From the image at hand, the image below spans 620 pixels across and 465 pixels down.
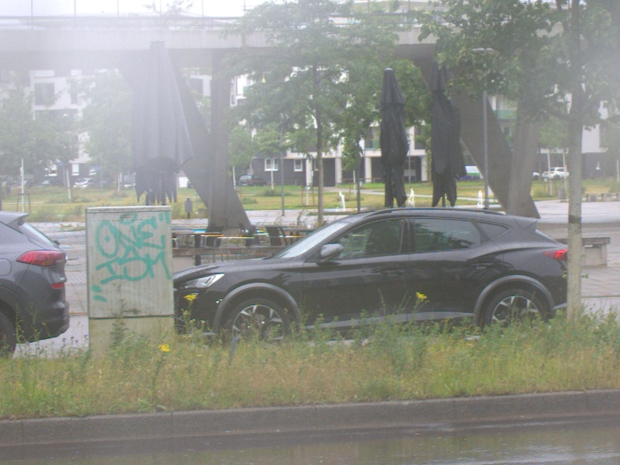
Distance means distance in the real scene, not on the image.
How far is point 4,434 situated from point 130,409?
896 mm

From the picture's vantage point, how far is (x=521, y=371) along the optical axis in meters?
13.5

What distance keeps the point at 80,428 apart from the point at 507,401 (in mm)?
3040

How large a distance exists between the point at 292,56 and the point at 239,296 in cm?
3063

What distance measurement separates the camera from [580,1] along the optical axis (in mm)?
16587

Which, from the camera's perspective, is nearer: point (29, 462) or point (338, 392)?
point (29, 462)

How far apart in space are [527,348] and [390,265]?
10.9ft

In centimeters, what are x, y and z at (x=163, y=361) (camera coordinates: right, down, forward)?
(-113, 100, 1393)

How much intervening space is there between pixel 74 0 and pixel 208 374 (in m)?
40.7

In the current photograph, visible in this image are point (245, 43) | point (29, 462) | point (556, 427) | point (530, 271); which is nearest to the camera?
point (29, 462)

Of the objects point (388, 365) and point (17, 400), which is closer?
point (17, 400)

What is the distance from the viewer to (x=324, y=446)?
12394 mm

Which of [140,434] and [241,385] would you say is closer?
[140,434]

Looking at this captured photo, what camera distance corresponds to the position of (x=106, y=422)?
39.9ft

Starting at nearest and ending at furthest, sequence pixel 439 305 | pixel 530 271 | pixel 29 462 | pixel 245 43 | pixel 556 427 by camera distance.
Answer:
1. pixel 29 462
2. pixel 556 427
3. pixel 439 305
4. pixel 530 271
5. pixel 245 43

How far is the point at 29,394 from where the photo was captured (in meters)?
12.8

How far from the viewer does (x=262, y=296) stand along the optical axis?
17.7m

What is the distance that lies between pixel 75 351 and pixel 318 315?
2.68 m

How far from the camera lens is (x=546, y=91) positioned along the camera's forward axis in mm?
15871

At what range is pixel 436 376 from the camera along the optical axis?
43.5 feet

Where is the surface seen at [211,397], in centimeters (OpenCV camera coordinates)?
(-70, 116, 1273)

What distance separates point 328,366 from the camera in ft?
45.7

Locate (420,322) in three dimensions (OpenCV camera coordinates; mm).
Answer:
(956, 774, 15526)
